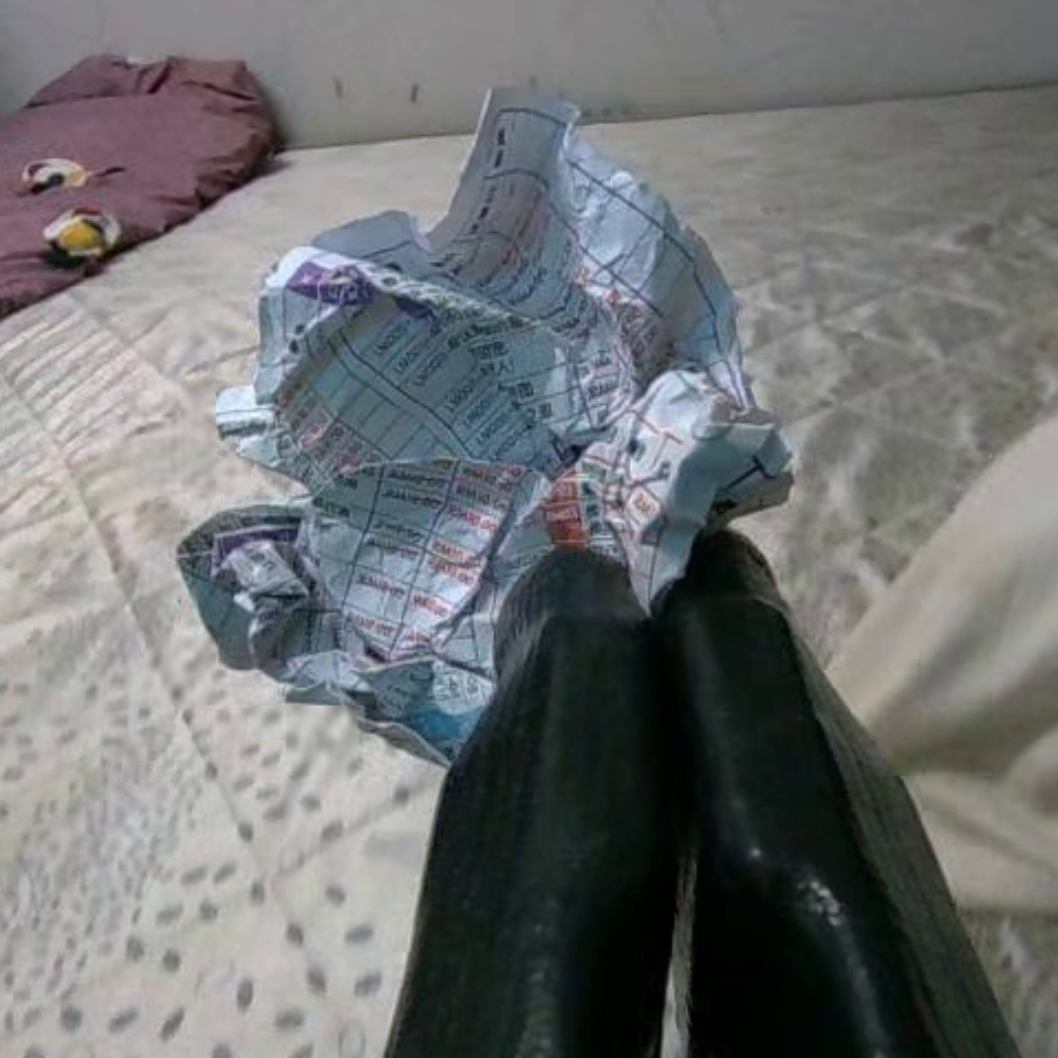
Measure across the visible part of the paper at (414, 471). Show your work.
True size ≈ 8.1 cm
Edges: (213, 630), (703, 245)
Size in pixels = sqrt((703 - 213)^2 + (630 - 245)^2) = 623 px
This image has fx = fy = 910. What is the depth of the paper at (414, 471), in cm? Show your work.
Distance from the camera = focal length * true size / size in pixels = 910 * 8.1 / 623 = 11.8 cm
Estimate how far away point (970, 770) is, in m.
0.268
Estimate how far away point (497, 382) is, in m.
0.117
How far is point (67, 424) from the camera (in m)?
0.628
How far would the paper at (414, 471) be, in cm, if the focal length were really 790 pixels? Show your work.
Distance from the camera = focal length * true size / size in pixels = 790 * 8.1 / 623 = 10.3 cm
